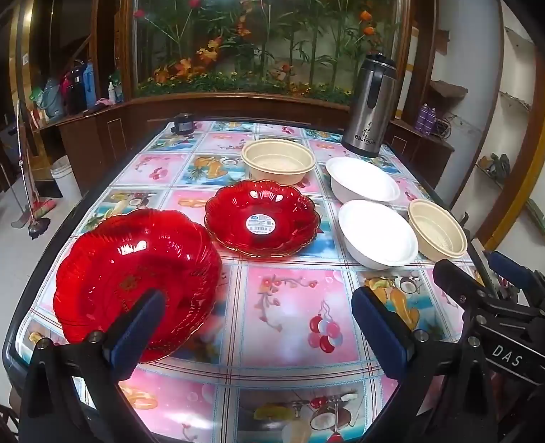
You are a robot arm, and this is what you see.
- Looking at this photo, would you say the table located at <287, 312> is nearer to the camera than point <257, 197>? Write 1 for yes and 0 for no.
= 1
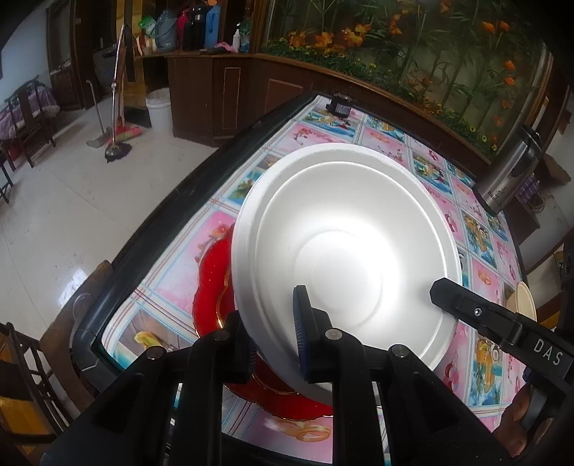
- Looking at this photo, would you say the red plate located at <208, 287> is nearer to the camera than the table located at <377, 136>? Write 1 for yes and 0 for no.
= 1
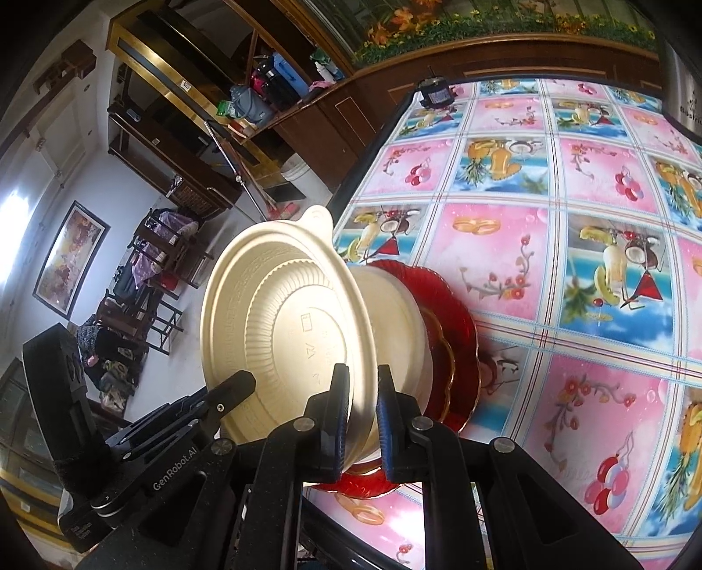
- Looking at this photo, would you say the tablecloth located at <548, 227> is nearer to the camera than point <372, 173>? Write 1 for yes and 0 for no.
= 1
